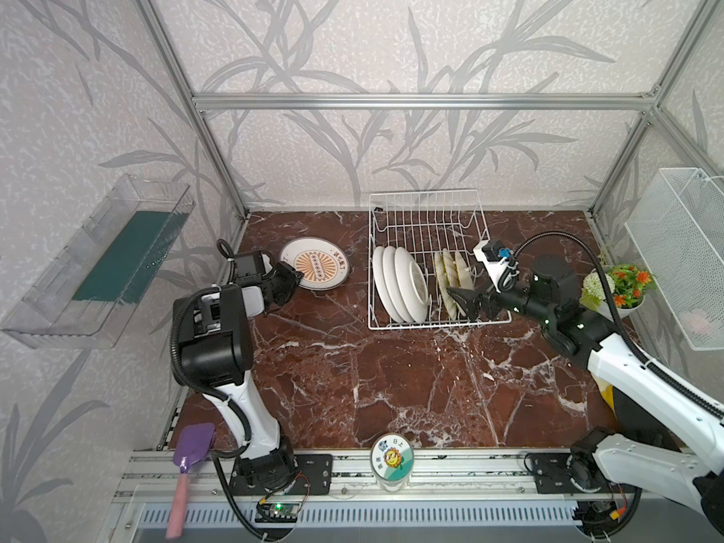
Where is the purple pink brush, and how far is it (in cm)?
(196, 439), 79.9 cm
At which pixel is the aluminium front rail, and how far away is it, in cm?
(136, 471), 76.5 cm
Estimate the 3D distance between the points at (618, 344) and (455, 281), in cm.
39.4
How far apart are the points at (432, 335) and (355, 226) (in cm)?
44.3
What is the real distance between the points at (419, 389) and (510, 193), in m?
0.713
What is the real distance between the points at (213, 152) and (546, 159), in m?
0.985
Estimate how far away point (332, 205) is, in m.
1.273
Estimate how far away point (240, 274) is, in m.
0.805
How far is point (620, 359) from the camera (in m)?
0.516
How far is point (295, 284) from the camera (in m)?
0.940
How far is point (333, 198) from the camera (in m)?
1.253
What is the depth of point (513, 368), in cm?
90.2
